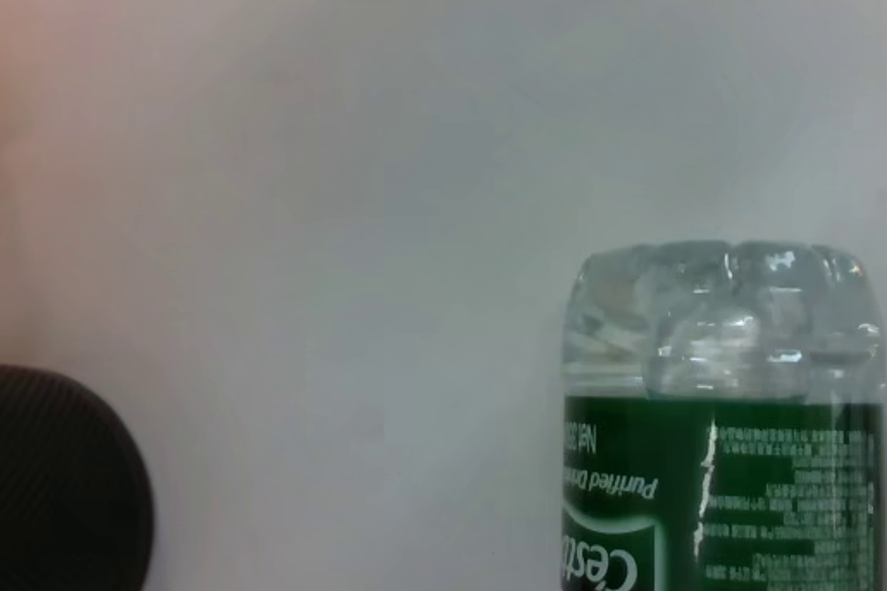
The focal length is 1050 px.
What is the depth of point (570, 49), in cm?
25.0
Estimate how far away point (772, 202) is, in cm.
23.8
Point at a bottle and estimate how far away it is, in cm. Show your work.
Location: (725, 366)
Edges: (563, 480), (878, 481)
Size in pixels = √((878 − 563)² + (481 − 480)²) = 315 px
Actual size ≈ 5.6 cm
Depth = focal length × actual size / size in pixels = 1050 × 5.6 / 315 = 18.7 cm
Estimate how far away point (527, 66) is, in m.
0.25
